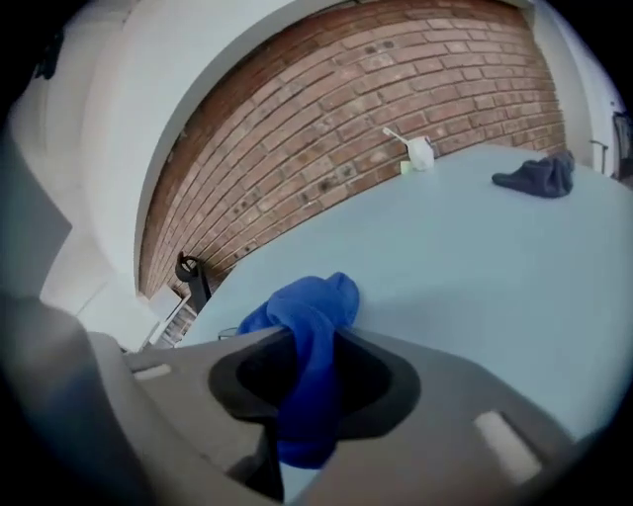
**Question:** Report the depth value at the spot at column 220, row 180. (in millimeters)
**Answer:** Maybe 564 mm.

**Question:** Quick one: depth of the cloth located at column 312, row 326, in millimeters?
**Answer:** 97 mm.

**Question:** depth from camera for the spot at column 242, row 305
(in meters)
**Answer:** Close to 0.336 m.

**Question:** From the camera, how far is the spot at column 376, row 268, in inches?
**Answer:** Looks like 7.9 in.

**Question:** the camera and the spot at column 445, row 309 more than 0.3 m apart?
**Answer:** No

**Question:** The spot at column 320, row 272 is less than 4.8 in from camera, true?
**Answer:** No

